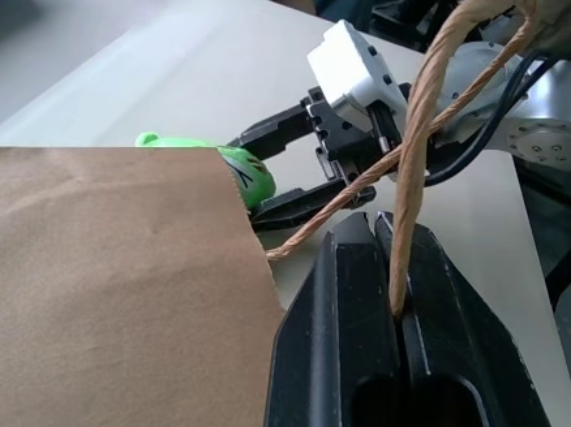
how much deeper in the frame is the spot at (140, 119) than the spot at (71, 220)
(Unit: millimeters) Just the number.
215
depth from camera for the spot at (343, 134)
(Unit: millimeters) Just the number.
272
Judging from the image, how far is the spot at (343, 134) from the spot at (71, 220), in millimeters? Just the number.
148
